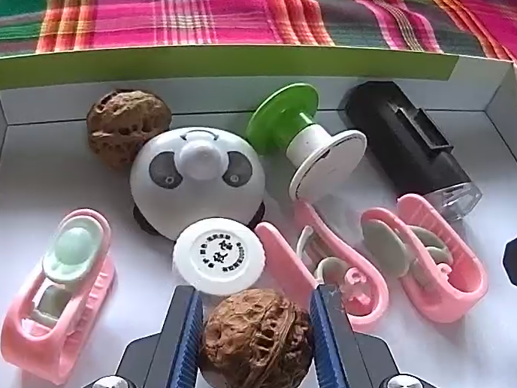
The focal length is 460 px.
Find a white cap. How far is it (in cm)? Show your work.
Position in the image: (219, 255)
Opposite edges: (174, 245), (263, 268)
Apparent size = sqrt((263 - 174)^2 + (268 - 245)^2) = 92 px
Real size: about 2.6 cm
Depth = focal length * real size / apparent size = 460 * 2.6 / 92 = 13.0 cm
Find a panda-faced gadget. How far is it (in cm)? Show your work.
Position in the image: (189, 174)
Opposite edges: (131, 193), (260, 165)
Apparent size = sqrt((260 - 131)^2 + (193 - 165)^2) = 132 px
Real size: about 4.4 cm
Depth = focal length * real size / apparent size = 460 * 4.4 / 132 = 15.3 cm
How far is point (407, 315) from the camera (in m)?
0.147
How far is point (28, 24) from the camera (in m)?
0.222
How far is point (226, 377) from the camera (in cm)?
10.0
